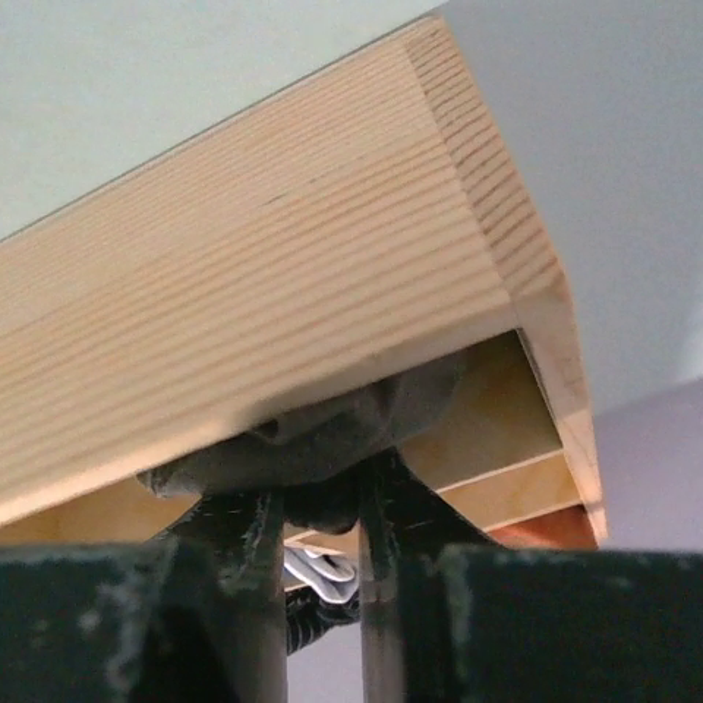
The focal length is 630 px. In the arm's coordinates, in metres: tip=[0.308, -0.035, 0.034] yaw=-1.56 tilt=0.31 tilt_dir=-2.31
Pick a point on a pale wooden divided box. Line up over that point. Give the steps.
Pale wooden divided box: pixel (318, 252)
Where the gripper would land: (302, 323)
Gap right in the image ≈ -0.001 m
Gap up in the image ≈ 0.069 m
Image right, in the arm's axes = (cos(yaw), sin(yaw)) = (cos(-1.56), sin(-1.56)) = (0.011, -1.000)
Image up, in the arm's axes = (-sin(yaw), cos(yaw)) = (1.000, 0.011)
Move = gap right * image right + gap up * image up = -0.001 * (0.011, -1.000) + 0.069 * (1.000, 0.011) = (0.069, 0.002) m
Goal = tip + move = (0.308, -0.035) + (0.069, 0.002) = (0.377, -0.033) m
Length of the move = sqrt(0.069^2 + 0.002^2) = 0.069 m
Lined up before the move (within 0.02 m)? 0.069 >= 0.02, so no
